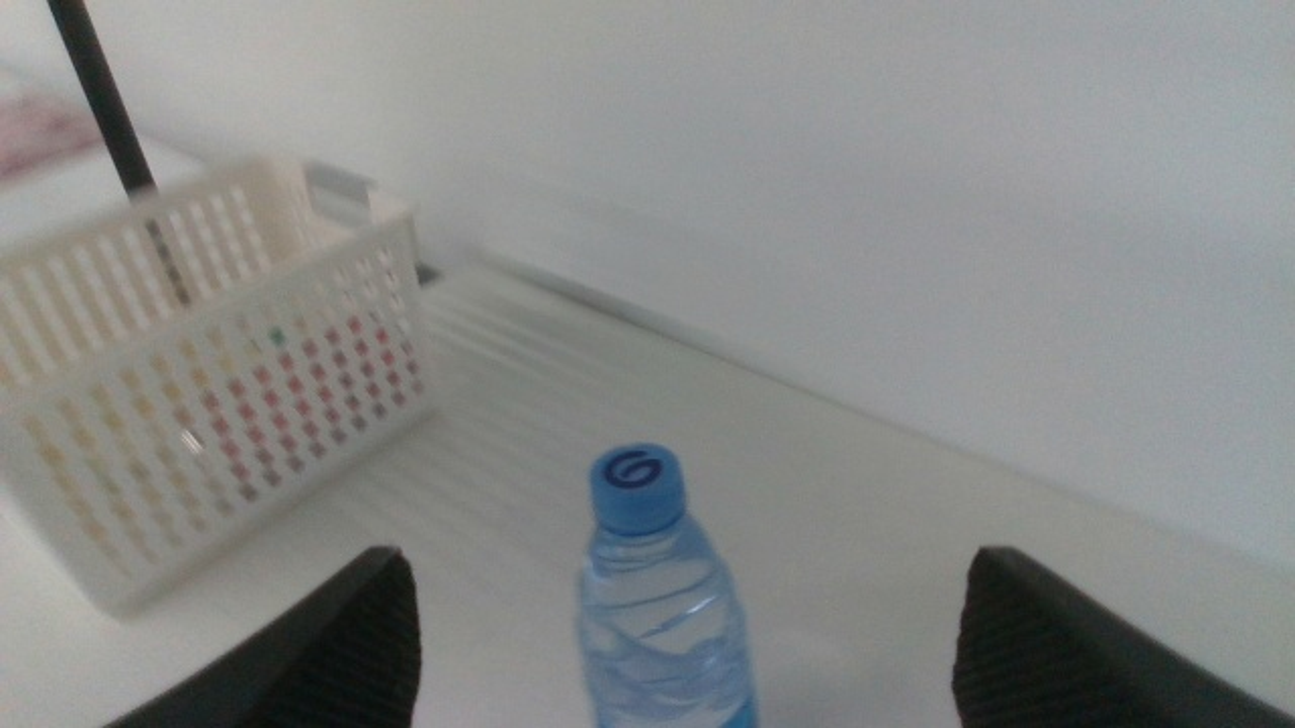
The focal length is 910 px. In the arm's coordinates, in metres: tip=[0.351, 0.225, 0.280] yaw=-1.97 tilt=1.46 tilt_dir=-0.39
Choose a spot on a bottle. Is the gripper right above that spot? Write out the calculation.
Bottle: at (662, 619)
Where the gripper would land: below the picture
Offset right in the picture ≈ -0.012 m
Offset up in the picture ≈ 0.139 m
Picture right, in the arm's axes = (cos(yaw), sin(yaw)) = (cos(-1.97), sin(-1.97)) = (-0.389, -0.921)
Picture up, in the arm's axes = (-sin(yaw), cos(yaw)) = (0.921, -0.389)
Move = offset right · picture right + offset up · picture up = -0.012 · (-0.389, -0.921) + 0.139 · (0.921, -0.389) = (0.133, -0.043) m
Target = tip + move = (0.351, 0.225) + (0.133, -0.043) = (0.484, 0.182) m
Distance to move = √(0.133² + (-0.043)²) = 0.140 m
Lined up (within 0.02 m)? 0.140 ≥ 0.02, so no
